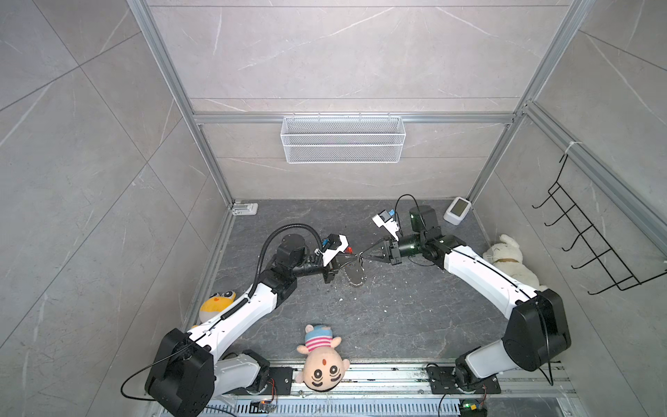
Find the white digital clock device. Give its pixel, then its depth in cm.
(460, 207), 114.9 cm
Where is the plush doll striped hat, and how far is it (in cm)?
(324, 367), 70.2 cm
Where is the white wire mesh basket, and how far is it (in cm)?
(384, 144), 89.9 cm
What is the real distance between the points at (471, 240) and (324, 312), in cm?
69.4
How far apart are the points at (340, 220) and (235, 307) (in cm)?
70.7
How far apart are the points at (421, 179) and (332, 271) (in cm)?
74.7
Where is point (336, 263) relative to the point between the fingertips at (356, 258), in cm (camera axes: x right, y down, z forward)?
-5.7, 0.6, -5.7
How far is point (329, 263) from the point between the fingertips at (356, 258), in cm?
10.3
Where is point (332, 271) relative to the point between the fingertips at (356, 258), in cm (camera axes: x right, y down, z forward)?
-6.7, 2.5, -7.5
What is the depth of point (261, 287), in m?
0.57
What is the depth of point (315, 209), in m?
1.20
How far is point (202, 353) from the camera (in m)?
0.41
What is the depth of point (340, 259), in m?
0.68
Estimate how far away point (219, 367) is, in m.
0.52
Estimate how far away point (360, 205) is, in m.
1.22
